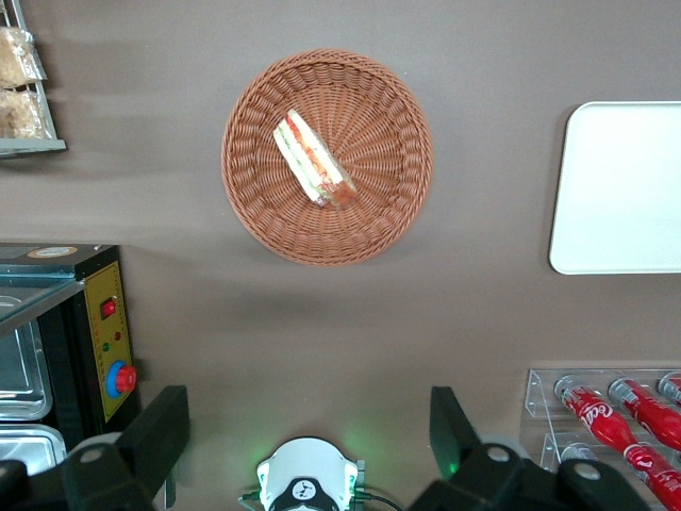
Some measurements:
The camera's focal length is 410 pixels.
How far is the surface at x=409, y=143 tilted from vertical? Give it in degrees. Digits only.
42
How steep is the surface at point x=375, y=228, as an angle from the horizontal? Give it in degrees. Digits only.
39
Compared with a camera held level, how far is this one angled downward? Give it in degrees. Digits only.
74
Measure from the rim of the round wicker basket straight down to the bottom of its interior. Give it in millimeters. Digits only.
44
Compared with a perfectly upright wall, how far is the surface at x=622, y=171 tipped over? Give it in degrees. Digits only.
89
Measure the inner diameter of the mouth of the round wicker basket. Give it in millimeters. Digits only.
262
